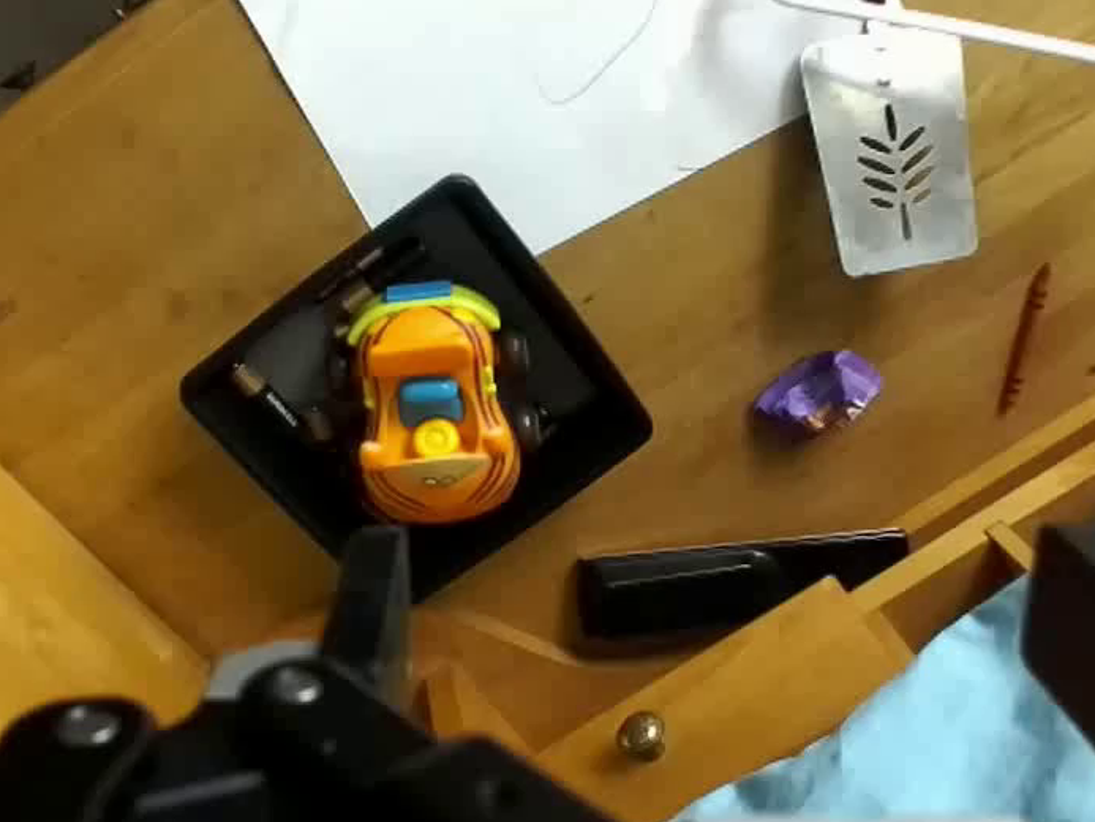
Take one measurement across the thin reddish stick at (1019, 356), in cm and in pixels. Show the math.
Real span ≈ 9.0 cm
Endpoints: (1004, 413), (1044, 263)
Span in the image = √((1044 − 1004)² + (413 − 263)²) = 155 px
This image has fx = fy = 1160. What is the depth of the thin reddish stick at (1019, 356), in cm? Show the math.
Depth = focal length × real span / span in the image = 1160 × 9.0 / 155 = 67.4 cm
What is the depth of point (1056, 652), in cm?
15.2
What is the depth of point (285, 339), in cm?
58.1
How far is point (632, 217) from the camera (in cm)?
59.1
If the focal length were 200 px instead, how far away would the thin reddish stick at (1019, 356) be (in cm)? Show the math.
Depth = focal length × real span / span in the image = 200 × 9.0 / 155 = 11.6 cm
